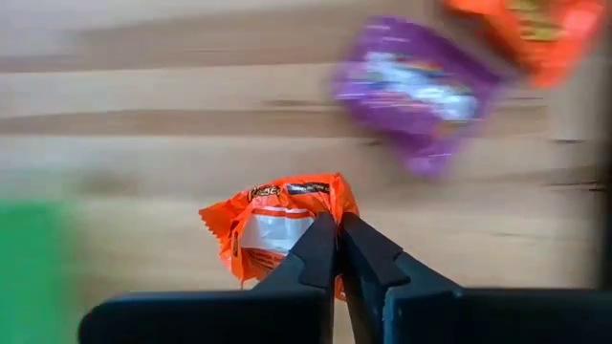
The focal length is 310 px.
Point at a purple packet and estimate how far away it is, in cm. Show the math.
Location: (415, 90)
Endpoints: (351, 51), (469, 133)
Span in pixels = √((469 - 351)² + (133 - 51)²) = 144 px
Actual span ≈ 8.3 cm
Depth = focal length · actual span / span in pixels = 310 · 8.3 / 144 = 17.9 cm
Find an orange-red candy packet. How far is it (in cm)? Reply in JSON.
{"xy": [258, 223], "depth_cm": 11.7}
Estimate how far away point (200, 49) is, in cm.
20.6
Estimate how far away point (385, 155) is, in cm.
19.1
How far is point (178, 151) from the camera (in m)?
0.216
